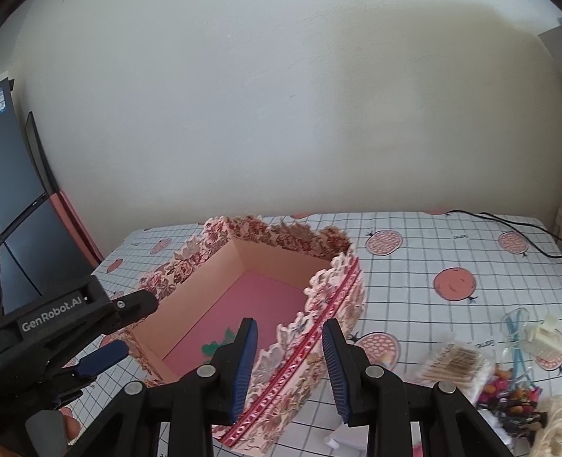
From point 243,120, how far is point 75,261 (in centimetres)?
149.2

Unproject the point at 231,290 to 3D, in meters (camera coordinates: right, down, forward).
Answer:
(-0.084, 0.104, 0.404)

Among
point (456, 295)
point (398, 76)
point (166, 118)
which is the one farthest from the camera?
point (166, 118)

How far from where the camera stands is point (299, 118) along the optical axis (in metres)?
0.485

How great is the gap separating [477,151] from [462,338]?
36.9 cm

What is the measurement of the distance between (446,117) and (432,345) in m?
0.403

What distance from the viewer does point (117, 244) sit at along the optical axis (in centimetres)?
118.8

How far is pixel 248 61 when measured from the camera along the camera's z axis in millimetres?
442

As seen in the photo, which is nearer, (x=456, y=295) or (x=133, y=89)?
(x=456, y=295)

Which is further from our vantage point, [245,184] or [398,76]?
[245,184]

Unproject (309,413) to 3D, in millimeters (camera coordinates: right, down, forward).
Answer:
(29, 192, 205)

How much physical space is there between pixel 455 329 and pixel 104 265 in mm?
962

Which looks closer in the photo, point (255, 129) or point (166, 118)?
point (255, 129)

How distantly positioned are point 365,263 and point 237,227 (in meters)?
0.209

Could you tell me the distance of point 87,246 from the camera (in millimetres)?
1305

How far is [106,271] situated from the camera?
2.149 feet

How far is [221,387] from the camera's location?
6.4 centimetres

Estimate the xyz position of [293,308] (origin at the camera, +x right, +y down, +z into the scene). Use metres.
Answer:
(0.017, 0.113, 0.334)

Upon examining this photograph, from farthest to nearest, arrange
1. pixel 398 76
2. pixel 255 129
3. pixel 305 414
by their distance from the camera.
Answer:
pixel 255 129 > pixel 398 76 > pixel 305 414

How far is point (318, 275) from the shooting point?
0.677 ft

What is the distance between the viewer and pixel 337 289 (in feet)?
0.749

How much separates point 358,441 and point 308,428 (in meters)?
0.063

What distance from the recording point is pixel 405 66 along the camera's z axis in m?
0.341
